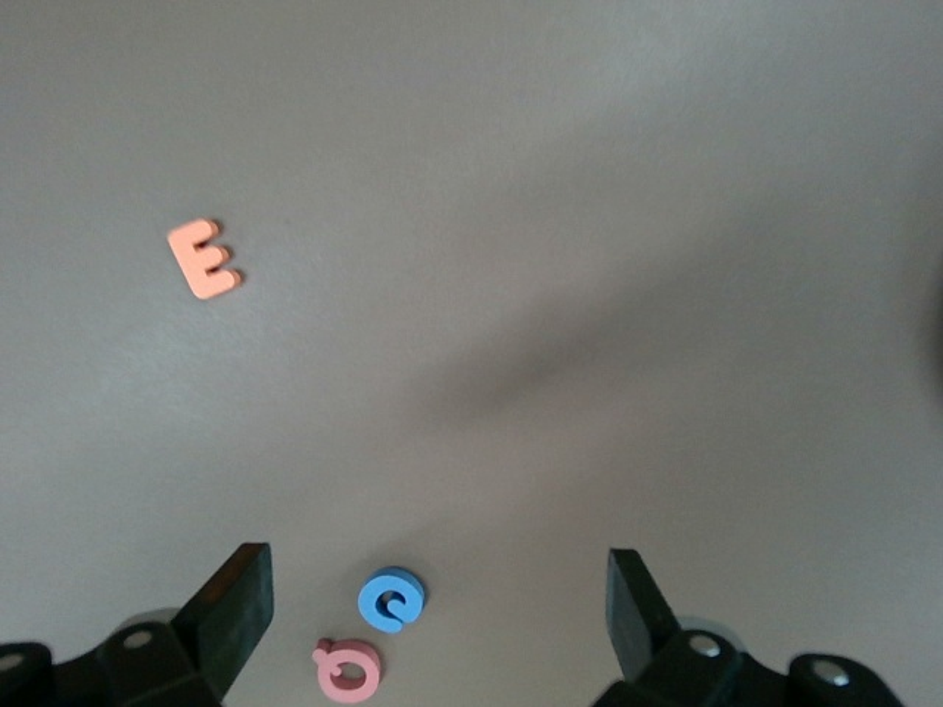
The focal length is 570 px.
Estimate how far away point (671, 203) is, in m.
0.259
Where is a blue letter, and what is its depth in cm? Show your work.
Position in the image: (394, 601)
Edges: (369, 623), (415, 576)
Apparent size = √((415 - 369)² + (623 - 576)²) = 66 px
Real size ≈ 3.5 cm
Distance from the camera = focal length × real size / apparent size = 570 × 3.5 / 66 = 30.2 cm
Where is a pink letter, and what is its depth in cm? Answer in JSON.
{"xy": [349, 670], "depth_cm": 30.2}
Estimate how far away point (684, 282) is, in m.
0.266
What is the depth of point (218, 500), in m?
0.281
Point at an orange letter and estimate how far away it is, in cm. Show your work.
Position in the image: (204, 258)
Edges: (187, 224), (221, 294)
Apparent size = √((221 - 187)² + (294 - 224)²) = 78 px
Real size ≈ 3.3 cm
Distance from the camera = focal length × real size / apparent size = 570 × 3.3 / 78 = 24.1 cm
